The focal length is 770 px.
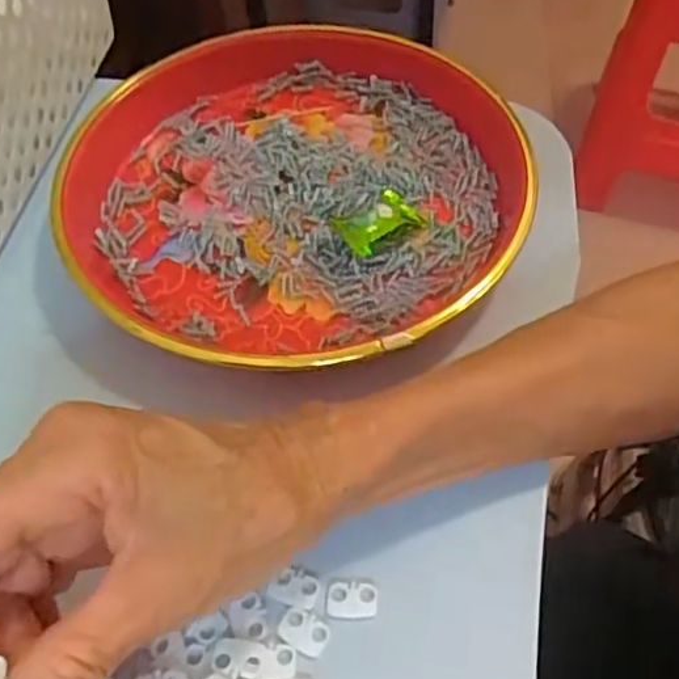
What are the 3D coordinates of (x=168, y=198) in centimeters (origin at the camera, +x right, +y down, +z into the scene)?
(-8.6, -7.1, 39.4)

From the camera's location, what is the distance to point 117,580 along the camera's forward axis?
21.0 cm

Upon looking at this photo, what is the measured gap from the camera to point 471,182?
1.271 ft

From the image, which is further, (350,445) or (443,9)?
(443,9)

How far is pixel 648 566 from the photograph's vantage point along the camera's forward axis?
0.476 meters

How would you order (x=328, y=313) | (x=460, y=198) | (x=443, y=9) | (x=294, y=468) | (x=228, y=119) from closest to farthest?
(x=294, y=468)
(x=328, y=313)
(x=460, y=198)
(x=228, y=119)
(x=443, y=9)

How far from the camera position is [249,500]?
0.721 ft

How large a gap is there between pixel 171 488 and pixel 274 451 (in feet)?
0.108

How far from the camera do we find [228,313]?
349mm

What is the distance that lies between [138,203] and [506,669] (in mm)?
275

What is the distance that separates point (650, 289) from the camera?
29.6 cm

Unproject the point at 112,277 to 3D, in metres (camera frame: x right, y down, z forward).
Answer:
(-0.104, -0.028, 0.357)

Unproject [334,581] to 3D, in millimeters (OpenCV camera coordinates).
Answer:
(-2, 88, 277)

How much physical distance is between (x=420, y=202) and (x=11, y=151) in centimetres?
19.7

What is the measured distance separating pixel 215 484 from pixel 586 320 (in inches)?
5.99

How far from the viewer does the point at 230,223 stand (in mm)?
381

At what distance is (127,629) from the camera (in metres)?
0.204

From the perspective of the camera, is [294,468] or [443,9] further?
[443,9]

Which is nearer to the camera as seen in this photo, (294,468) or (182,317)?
(294,468)

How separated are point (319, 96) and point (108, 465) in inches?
11.40

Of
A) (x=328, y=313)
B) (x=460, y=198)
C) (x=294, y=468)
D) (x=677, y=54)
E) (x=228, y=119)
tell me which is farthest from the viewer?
(x=677, y=54)

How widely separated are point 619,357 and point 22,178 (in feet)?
0.966

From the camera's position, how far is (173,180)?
401mm
